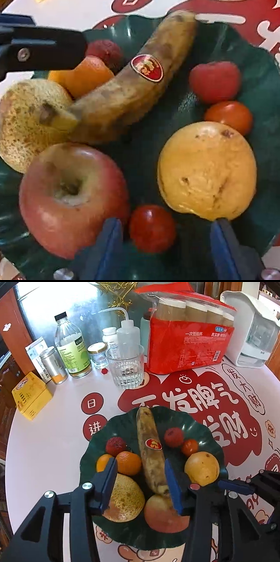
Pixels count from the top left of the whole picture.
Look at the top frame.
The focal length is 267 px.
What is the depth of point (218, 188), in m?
0.120
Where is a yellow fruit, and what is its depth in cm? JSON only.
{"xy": [207, 177], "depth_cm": 12.2}
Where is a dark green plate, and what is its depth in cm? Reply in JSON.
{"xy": [279, 99], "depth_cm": 16.5}
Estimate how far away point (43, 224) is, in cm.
12.5
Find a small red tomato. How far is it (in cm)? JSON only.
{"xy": [152, 229], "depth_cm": 14.2}
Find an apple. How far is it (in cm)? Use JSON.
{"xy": [73, 199], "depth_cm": 12.5}
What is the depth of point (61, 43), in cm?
10.1
